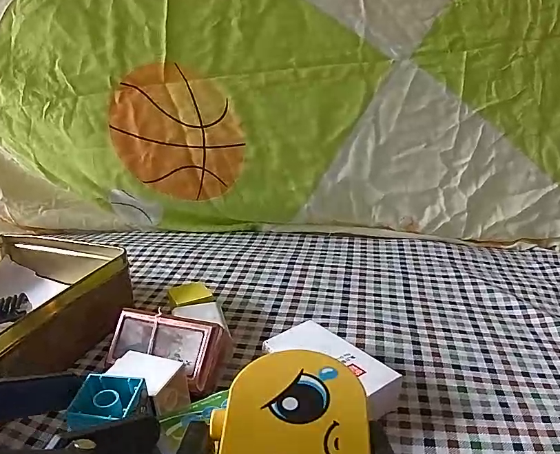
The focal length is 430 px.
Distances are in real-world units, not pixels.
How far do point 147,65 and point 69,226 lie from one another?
242mm

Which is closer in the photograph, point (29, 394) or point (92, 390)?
point (29, 394)

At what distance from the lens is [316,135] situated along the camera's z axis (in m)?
0.444

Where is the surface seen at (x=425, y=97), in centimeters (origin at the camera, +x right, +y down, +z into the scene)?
(15.2, -14.5, 42.4)

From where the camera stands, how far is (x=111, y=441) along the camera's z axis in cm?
13.0

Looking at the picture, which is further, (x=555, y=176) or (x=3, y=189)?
(x=3, y=189)

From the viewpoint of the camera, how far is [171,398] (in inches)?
7.91

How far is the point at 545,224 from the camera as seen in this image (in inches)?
17.61

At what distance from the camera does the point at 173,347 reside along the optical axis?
235 millimetres

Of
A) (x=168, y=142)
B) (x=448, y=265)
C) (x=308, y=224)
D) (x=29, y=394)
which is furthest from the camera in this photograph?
(x=308, y=224)

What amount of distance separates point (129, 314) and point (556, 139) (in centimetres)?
48.2

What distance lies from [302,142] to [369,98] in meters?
0.085

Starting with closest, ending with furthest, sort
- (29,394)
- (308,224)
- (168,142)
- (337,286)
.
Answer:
(29,394)
(337,286)
(168,142)
(308,224)

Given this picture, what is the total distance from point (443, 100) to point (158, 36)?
0.308 metres

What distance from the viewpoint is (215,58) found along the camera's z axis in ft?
1.382

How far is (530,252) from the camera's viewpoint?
0.447 metres

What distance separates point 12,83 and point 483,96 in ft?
1.779

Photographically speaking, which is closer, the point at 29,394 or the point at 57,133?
the point at 29,394

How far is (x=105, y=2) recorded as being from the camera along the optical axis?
400mm

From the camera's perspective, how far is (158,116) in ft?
1.449

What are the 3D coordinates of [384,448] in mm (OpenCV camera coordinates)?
(26, 53, 91)

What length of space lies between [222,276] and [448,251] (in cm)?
24.7

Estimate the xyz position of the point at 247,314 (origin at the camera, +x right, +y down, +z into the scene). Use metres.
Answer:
(-0.025, 0.068, 0.326)
